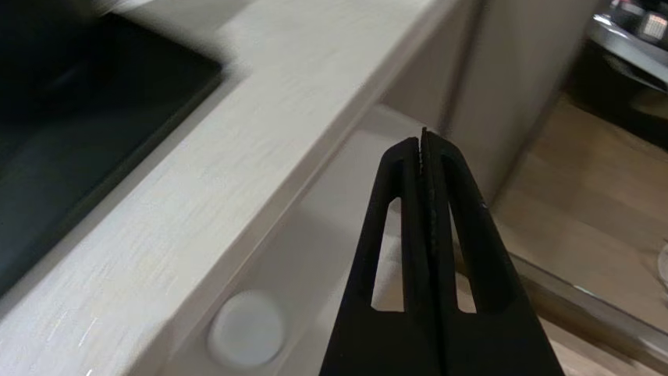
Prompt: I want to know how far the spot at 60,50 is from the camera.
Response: 36.9 centimetres

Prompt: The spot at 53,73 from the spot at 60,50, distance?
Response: 1.8 centimetres

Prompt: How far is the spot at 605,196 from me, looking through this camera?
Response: 126.3 centimetres

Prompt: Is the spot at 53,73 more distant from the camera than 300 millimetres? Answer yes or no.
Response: yes

